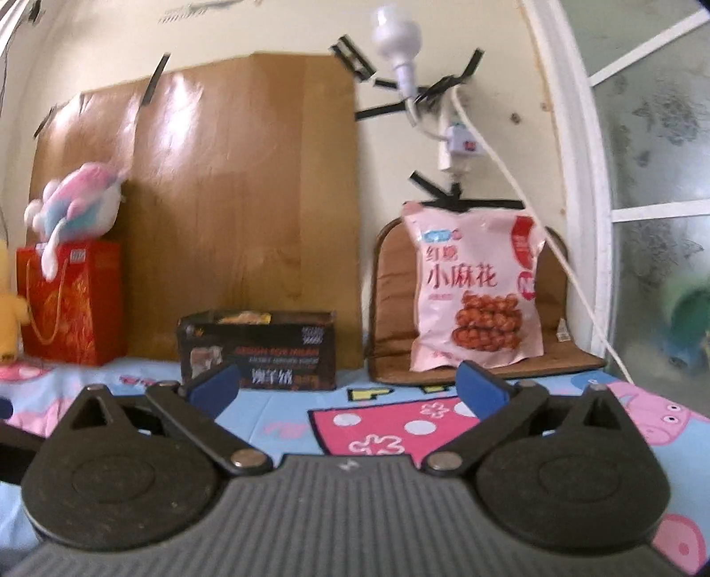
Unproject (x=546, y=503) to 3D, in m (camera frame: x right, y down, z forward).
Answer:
(0.033, 0.036, 0.038)

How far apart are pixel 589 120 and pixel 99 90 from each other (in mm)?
974

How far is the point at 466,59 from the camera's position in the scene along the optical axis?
1.605ft

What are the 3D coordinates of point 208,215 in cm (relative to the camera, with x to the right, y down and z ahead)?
(-21.8, -10.9, 47.8)

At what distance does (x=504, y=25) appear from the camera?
487 mm

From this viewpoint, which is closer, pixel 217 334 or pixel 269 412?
pixel 269 412

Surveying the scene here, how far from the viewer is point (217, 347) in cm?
36.3

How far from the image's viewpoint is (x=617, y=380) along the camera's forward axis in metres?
0.30

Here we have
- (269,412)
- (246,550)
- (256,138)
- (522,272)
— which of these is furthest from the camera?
(256,138)

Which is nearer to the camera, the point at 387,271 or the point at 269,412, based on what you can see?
the point at 269,412

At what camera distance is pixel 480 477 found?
0.159 feet

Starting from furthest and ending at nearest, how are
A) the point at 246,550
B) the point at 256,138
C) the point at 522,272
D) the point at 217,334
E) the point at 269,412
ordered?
the point at 256,138 > the point at 522,272 > the point at 217,334 > the point at 269,412 > the point at 246,550

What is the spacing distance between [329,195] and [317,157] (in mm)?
62

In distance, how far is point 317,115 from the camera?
47.0 centimetres

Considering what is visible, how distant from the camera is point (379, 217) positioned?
50.1cm

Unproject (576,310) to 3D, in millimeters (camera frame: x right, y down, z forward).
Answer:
(424, 46, 505)

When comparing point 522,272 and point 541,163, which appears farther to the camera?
point 541,163

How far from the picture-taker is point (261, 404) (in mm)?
320

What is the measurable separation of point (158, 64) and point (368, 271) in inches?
22.79

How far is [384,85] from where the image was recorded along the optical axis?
48.7cm

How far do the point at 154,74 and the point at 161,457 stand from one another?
27.02 inches

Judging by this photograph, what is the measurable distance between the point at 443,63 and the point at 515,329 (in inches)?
18.78

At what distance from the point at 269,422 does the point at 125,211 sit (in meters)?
0.45
